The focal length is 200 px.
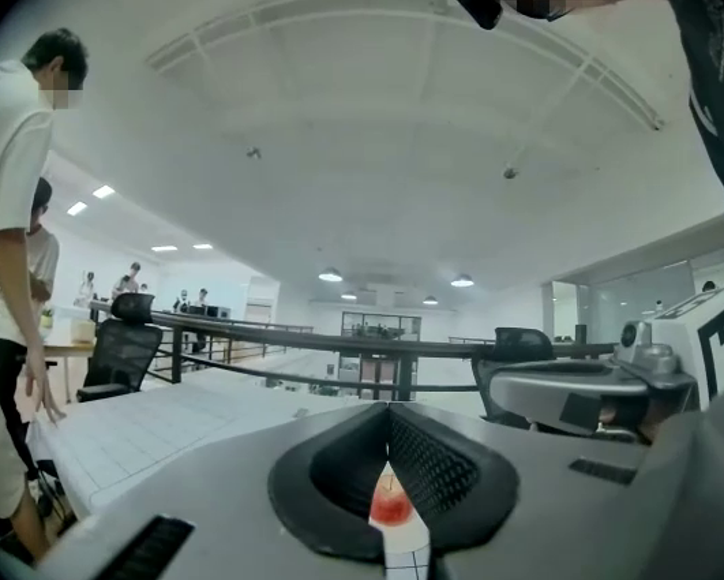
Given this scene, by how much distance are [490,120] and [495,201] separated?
59.07 inches

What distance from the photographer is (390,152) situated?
2.589 m

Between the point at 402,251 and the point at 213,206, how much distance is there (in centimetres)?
407.7

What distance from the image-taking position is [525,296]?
12.324 feet

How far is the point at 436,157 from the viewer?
2516 mm

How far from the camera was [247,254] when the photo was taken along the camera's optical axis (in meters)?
3.696

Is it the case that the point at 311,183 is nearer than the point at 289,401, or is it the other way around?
the point at 289,401

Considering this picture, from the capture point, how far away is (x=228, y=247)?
322.3cm

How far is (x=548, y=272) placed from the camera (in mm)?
2977

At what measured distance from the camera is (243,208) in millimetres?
3262

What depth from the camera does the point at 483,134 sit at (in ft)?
6.486

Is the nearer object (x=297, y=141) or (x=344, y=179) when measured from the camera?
(x=297, y=141)

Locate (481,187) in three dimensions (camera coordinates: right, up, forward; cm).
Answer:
(187.6, 168.0, 278.6)

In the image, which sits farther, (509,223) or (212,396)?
(509,223)

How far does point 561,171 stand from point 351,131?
302.3 cm

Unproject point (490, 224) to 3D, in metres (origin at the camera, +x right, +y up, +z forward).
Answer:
(2.490, 1.333, 3.504)

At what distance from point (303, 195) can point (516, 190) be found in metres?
3.668
